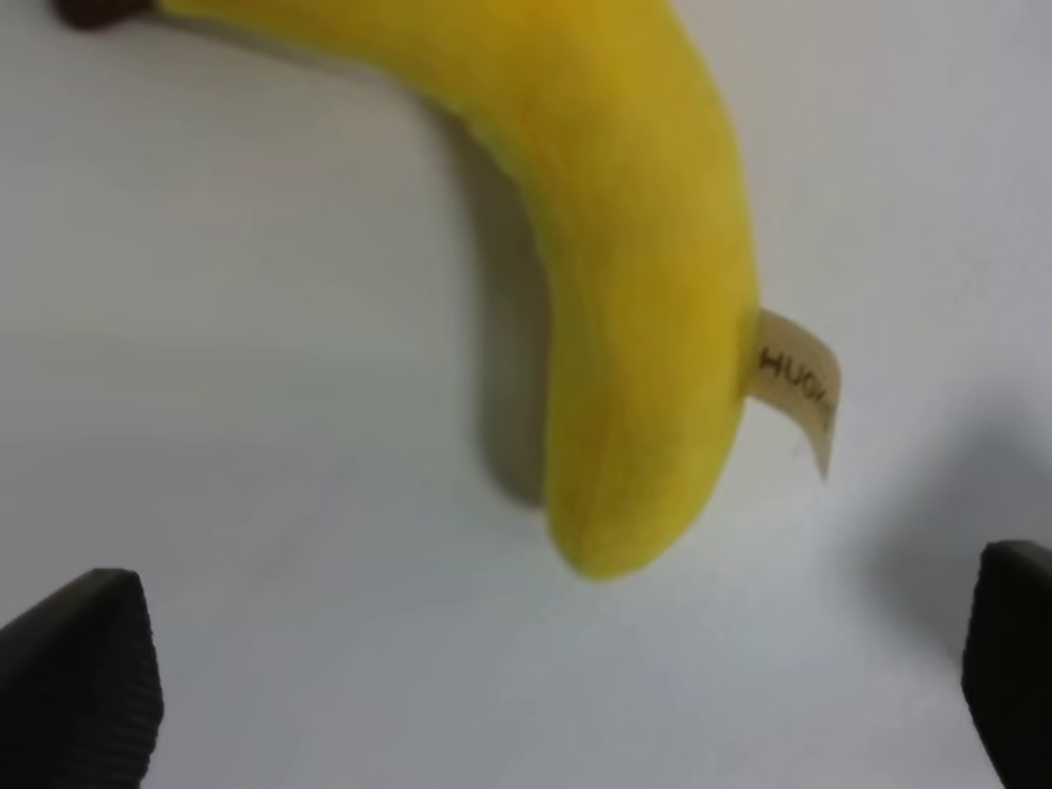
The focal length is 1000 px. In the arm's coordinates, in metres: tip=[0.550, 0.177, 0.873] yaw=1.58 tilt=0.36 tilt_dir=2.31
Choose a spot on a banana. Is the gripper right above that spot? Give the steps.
Banana: pixel (625, 296)
Spot straight below the gripper: (403, 431)
Offset right in the picture ~ 0.037 m
Offset up in the picture ~ 0.033 m
Picture right, in the arm's axes = (cos(yaw), sin(yaw)) = (cos(1.58), sin(1.58)) = (-0.009, 1.000)
Picture up, in the arm's axes = (-sin(yaw), cos(yaw)) = (-1.000, -0.009)
Move = offset right * picture right + offset up * picture up = 0.037 * (-0.009, 1.000) + 0.033 * (-1.000, -0.009) = (-0.033, 0.037) m
New position = tip + move = (0.550, 0.177) + (-0.033, 0.037) = (0.517, 0.214) m
Length of the move = sqrt((-0.033)**2 + 0.037**2) = 0.050 m
Lined up (within 0.02 m)? 0.050 >= 0.02, so no
